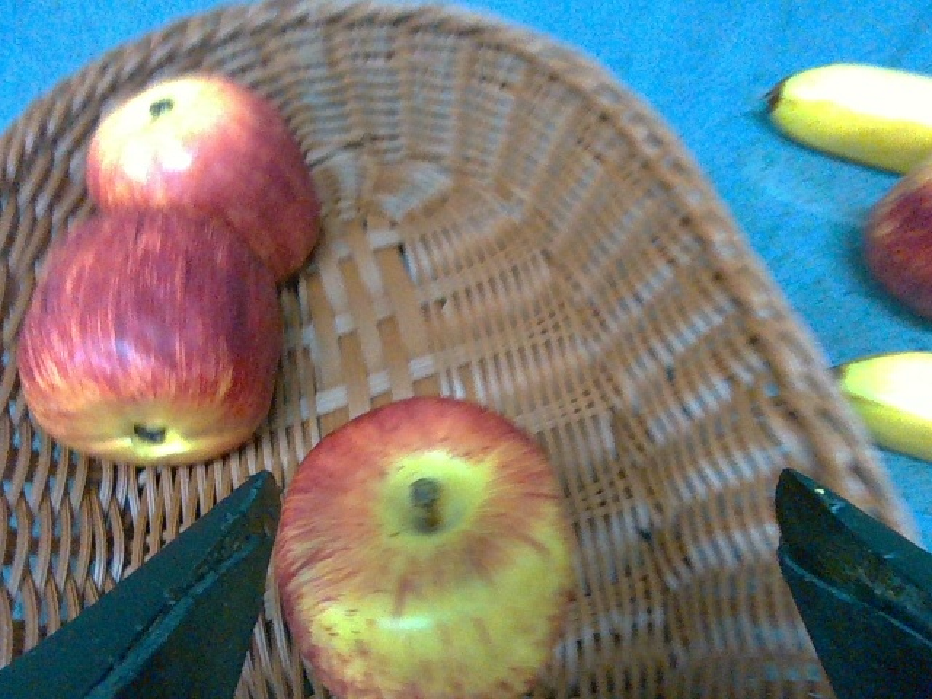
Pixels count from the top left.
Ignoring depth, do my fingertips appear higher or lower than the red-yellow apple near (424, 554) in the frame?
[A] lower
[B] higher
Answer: [B] higher
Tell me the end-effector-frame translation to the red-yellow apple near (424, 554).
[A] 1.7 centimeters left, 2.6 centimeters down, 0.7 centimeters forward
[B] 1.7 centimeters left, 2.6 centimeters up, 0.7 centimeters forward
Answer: [A] 1.7 centimeters left, 2.6 centimeters down, 0.7 centimeters forward
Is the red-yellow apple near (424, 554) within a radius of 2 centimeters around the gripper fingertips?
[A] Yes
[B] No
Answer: [B] No
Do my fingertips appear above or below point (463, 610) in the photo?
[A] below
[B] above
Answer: [B] above
